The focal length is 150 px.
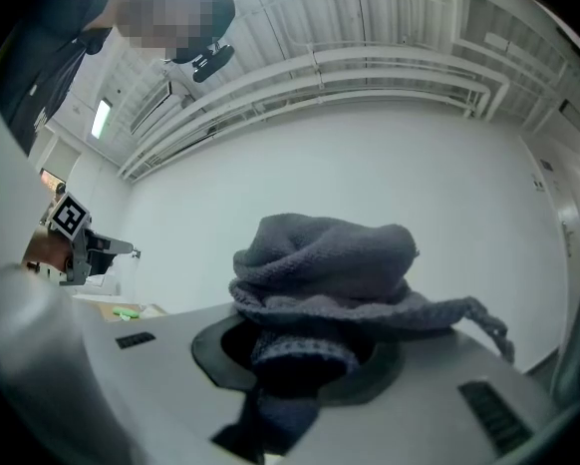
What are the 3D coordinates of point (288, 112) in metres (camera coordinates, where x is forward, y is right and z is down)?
(1.270, -0.034, -1.219)

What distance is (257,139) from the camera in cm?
127.9

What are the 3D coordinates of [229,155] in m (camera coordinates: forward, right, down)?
(1.347, -0.612, -0.761)

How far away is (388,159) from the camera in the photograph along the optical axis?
0.79 m

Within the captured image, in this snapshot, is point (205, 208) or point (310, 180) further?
point (205, 208)

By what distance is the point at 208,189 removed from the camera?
129.2cm

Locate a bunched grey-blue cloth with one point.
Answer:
[326,264]

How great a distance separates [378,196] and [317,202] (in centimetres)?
35.6

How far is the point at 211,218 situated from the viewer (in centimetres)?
115.5

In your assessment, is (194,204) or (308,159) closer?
(308,159)

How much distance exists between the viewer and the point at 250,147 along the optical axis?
127.1 centimetres

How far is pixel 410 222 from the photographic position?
65.4cm

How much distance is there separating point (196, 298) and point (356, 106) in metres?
2.06

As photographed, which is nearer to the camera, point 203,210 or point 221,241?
point 221,241

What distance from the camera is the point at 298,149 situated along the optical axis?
3.465ft

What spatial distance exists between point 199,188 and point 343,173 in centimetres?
133.2

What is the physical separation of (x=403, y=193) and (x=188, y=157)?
2.38m

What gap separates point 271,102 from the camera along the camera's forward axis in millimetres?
1129
